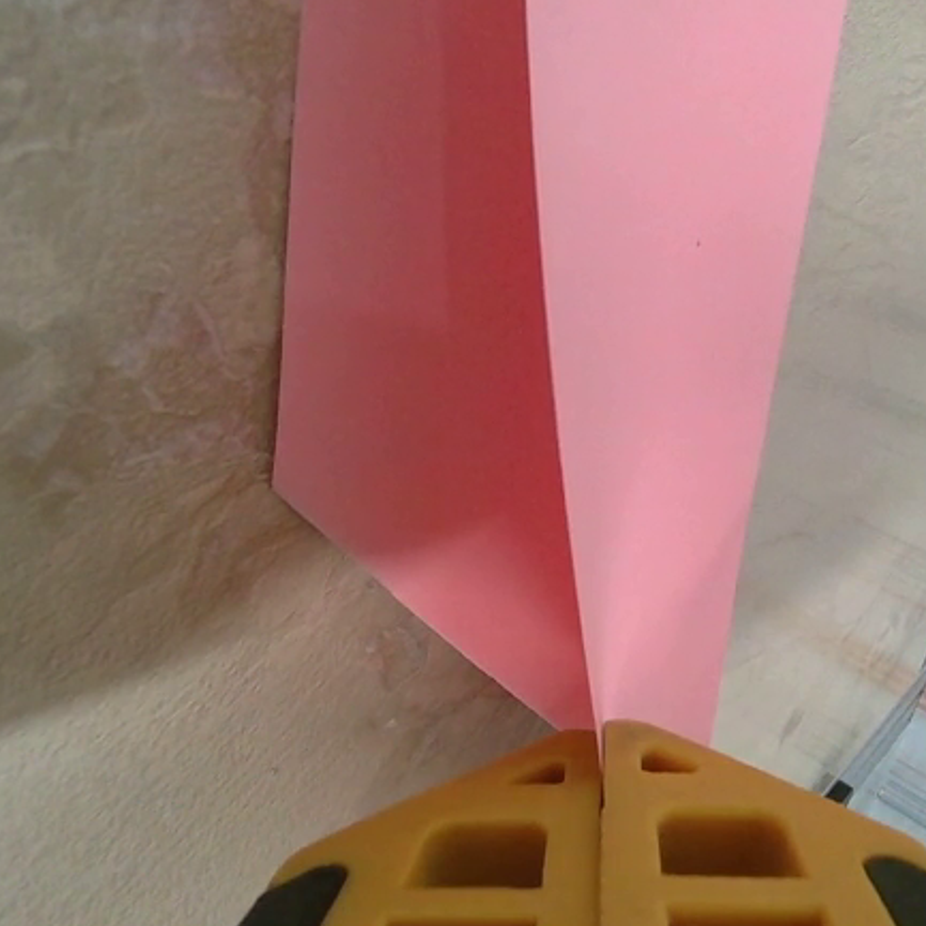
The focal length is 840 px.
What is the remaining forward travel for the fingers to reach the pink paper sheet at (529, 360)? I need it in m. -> 0.007
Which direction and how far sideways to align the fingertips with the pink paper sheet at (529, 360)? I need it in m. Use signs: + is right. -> -0.007
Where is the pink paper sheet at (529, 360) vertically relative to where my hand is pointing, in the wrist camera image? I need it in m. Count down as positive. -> -0.045
